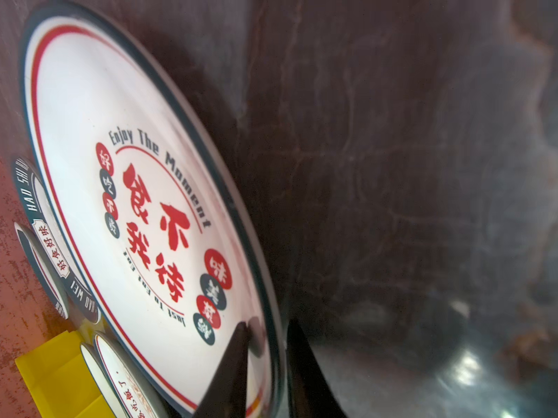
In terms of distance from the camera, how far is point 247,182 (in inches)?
3.26

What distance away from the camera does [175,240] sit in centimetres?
11.3

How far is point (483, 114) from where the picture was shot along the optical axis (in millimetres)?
46

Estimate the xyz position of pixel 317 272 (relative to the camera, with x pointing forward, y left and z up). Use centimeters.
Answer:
(7.9, -1.3, -2.0)

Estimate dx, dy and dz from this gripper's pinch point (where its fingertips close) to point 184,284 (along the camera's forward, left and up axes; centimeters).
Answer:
(2.7, 4.4, 1.1)

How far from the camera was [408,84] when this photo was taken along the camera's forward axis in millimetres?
50

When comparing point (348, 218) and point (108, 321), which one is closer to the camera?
point (348, 218)

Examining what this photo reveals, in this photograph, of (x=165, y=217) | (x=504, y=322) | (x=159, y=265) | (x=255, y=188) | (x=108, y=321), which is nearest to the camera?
(x=504, y=322)

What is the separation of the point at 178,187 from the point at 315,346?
0.080 meters

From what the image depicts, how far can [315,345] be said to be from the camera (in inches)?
3.62

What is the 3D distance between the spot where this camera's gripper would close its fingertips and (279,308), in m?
0.012

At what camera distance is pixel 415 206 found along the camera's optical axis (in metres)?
0.057

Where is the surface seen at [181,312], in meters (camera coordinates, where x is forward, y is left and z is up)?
(0.137, 0.058, -0.057)

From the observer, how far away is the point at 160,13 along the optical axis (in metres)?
0.078

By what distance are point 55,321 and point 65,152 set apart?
0.657 metres

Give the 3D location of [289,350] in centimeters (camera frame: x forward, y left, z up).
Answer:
(7.7, -0.3, -4.3)

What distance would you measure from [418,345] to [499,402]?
19 mm

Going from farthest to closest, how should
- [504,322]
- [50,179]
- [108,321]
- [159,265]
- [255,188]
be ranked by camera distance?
[108,321] > [50,179] > [159,265] > [255,188] > [504,322]

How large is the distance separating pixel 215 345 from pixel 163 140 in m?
0.100

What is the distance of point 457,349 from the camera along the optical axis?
0.208 feet

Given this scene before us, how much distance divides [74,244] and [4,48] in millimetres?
170

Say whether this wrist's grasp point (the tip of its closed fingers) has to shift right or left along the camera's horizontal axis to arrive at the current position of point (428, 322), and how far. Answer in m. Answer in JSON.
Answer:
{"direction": "right", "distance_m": 0.046}

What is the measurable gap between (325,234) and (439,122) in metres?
0.038

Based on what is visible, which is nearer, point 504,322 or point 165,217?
point 504,322

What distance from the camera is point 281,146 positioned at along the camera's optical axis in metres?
0.071

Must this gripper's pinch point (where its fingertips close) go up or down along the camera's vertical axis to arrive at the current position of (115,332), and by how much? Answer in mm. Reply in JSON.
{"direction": "down", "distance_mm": 46}

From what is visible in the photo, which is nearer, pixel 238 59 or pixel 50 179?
pixel 238 59
